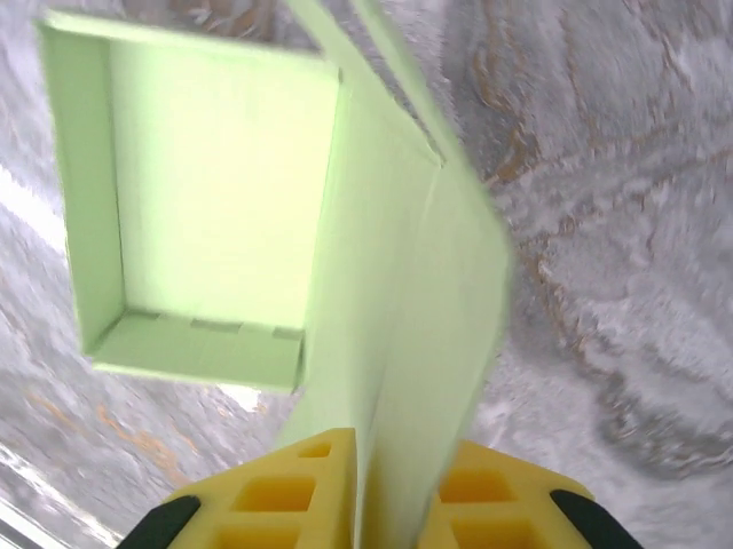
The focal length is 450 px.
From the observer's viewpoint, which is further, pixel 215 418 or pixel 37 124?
pixel 215 418

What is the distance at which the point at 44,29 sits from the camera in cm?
16.2

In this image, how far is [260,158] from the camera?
214mm

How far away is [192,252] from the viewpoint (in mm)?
229

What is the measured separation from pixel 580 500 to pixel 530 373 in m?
0.230

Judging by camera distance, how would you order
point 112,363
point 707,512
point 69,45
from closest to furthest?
point 69,45, point 112,363, point 707,512

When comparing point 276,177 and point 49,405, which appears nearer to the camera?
point 276,177

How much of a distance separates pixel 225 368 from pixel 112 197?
0.326 ft

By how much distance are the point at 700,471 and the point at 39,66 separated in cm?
46.3

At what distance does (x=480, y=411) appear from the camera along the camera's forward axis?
10.97 inches

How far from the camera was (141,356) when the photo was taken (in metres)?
0.221

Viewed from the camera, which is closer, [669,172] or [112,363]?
[112,363]

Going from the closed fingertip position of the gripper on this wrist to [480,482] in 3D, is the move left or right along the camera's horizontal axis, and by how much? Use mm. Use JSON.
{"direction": "right", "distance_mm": 17}

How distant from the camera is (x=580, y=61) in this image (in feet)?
0.794

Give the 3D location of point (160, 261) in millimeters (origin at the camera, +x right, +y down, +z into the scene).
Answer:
(-107, -7, 230)

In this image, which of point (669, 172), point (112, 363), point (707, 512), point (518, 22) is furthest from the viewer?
point (707, 512)

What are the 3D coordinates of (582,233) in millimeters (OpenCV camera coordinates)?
(126, -24, 261)

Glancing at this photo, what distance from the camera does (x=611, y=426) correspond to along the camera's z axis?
0.289 meters

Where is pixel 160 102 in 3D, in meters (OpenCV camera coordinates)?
(-0.094, -0.079, 0.202)

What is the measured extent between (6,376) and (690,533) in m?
0.450

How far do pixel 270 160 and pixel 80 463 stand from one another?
211mm

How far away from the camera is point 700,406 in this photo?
11.50 inches

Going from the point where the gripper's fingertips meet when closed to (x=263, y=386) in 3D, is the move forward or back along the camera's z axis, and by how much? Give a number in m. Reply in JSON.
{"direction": "forward", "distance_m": 0.128}

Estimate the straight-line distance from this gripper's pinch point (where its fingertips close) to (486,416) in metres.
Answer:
0.207

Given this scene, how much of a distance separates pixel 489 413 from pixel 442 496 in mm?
226

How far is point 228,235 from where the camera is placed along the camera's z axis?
0.744 feet

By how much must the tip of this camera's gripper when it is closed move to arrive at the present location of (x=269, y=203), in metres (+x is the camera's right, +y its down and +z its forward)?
(-0.050, -0.071, 0.128)
